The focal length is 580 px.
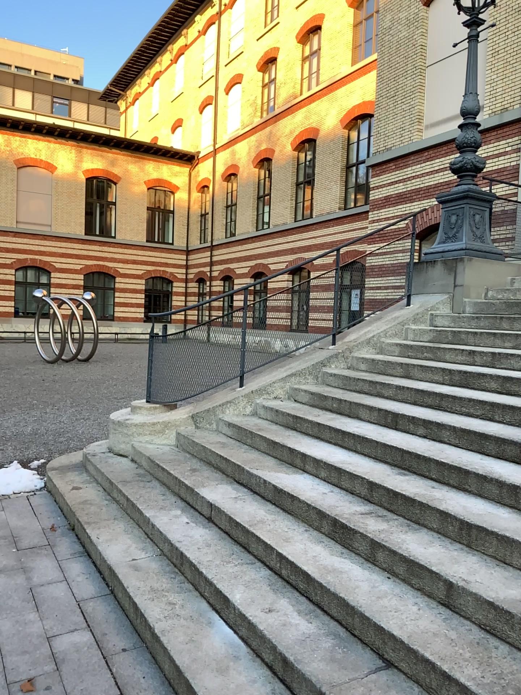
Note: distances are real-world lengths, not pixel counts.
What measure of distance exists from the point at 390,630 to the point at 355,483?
4.26ft

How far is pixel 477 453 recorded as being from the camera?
3.37 m

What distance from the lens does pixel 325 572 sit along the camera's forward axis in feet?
8.93

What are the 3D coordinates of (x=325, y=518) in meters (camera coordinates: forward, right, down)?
(3.25, 0.37, 1.01)

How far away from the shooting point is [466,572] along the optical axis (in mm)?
2453

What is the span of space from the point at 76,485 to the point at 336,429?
2326 millimetres

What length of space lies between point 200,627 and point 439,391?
2.45 metres

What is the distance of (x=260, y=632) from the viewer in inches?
99.0

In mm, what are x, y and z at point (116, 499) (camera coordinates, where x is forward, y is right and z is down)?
(4430, -1098, 1228)

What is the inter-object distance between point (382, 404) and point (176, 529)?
177 cm

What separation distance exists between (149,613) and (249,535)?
2.33 feet

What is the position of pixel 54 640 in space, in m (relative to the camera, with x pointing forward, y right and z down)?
(2.88, -1.03, 1.50)

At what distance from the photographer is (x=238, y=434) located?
483 centimetres

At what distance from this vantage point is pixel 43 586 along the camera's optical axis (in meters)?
3.42

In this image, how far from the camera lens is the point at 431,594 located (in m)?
2.49

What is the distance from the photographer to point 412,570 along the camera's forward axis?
2627 millimetres

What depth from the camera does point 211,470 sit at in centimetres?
445
